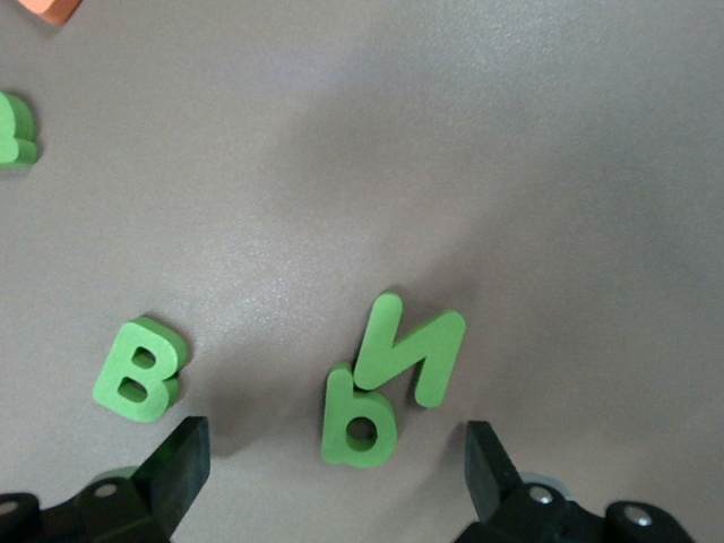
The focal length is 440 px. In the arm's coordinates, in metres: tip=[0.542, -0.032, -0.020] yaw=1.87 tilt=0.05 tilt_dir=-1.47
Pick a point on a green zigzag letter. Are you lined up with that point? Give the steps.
Green zigzag letter: at (433, 344)
Going straight down, the gripper lands at: (338, 441)
Error right in the picture ≈ 0.034 m
Error up in the picture ≈ 0.042 m
Picture right, in the arm's axes = (cos(yaw), sin(yaw)) = (cos(1.87), sin(1.87)) = (-0.295, 0.956)
Picture up, in the arm's axes = (-sin(yaw), cos(yaw)) = (-0.956, -0.295)
Move = error right × picture right + error up × picture up = 0.034 × (-0.295, 0.956) + 0.042 × (-0.956, -0.295) = (-0.050, 0.020) m
New position = tip + move = (0.542, -0.032) + (-0.050, 0.020) = (0.492, -0.012) m
Distance to move = √((-0.050)² + 0.020²) = 0.054 m
Lined up (within 0.02 m)? 0.054 ≥ 0.02, so no
